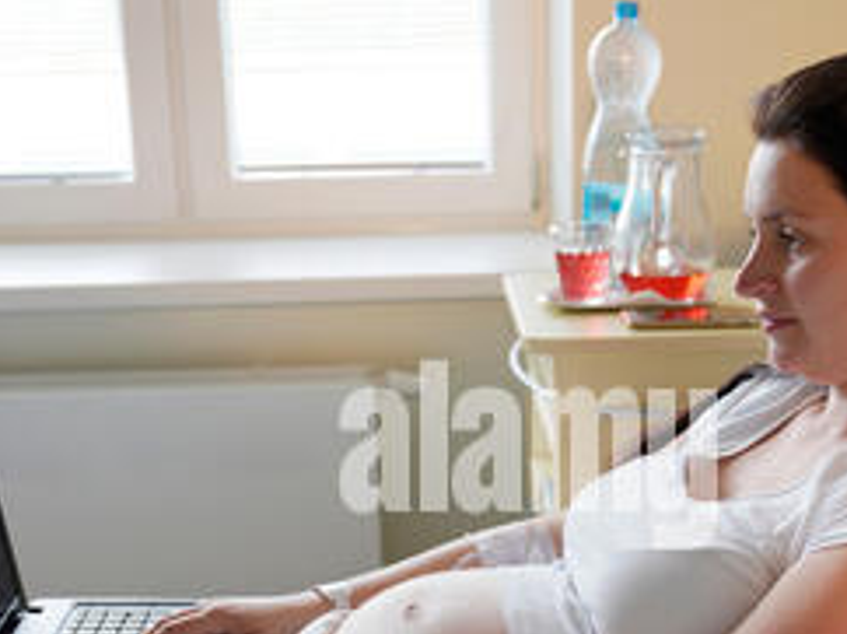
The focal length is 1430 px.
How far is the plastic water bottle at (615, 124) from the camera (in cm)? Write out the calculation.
Endpoints: (622, 0), (611, 225)
True size ~ 30.6 cm
Apparent size = sqrt((622 - 611)**2 + (225 - 0)**2) = 225 px
Distance = focal length * true size / apparent size = 1430 * 30.6 / 225 = 194.5 cm
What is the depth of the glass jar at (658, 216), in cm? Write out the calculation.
Endpoints: (664, 130), (664, 300)
True size ~ 20.7 cm
Apparent size = 300 - 130 = 170 px
Distance = focal length * true size / apparent size = 1430 * 20.7 / 170 = 174.1 cm
